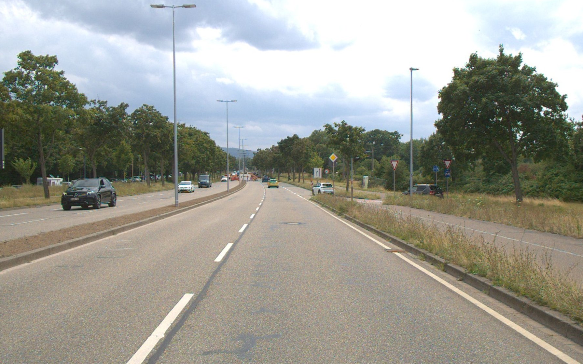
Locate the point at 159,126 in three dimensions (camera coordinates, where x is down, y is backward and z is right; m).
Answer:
(-7.87, -78.16, -19.64)

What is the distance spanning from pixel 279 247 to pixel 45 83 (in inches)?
1364

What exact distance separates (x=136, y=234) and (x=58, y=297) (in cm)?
812

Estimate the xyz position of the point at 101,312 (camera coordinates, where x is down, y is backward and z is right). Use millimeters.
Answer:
(1439, -6114, -2202)

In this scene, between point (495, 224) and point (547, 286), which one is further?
point (495, 224)

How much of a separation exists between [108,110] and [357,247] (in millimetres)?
47191

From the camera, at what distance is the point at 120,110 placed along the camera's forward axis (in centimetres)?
5334

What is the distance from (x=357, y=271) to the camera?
30.0 ft

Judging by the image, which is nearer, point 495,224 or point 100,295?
point 100,295

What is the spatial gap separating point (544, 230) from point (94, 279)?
11.5 meters

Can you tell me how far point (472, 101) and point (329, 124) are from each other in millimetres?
24974

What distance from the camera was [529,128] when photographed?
127ft

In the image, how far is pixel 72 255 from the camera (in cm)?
1061

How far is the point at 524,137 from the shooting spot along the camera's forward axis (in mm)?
40071

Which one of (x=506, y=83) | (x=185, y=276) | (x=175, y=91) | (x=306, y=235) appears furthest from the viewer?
(x=506, y=83)

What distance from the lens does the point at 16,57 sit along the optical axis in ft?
134

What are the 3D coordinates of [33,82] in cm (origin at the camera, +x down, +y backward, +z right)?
(-770, -4285, -2098)

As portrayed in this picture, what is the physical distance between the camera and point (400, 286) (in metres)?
7.74

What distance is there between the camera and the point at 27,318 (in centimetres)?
580

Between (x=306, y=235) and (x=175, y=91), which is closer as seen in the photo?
(x=306, y=235)

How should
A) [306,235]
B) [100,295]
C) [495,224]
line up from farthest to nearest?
[495,224]
[306,235]
[100,295]

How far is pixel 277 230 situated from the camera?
655 inches

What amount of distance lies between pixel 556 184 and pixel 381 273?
6915 cm
